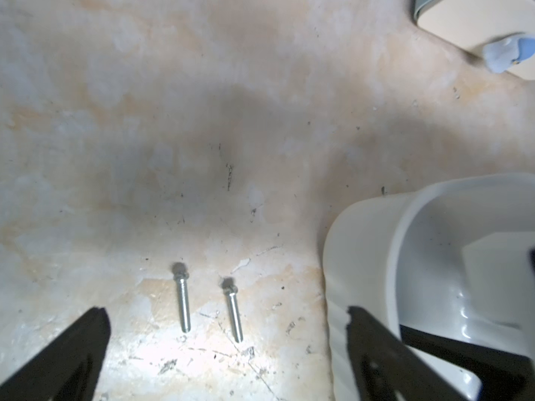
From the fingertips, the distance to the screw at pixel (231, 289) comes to 2.5 in.
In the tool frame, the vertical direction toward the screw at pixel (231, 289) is down.
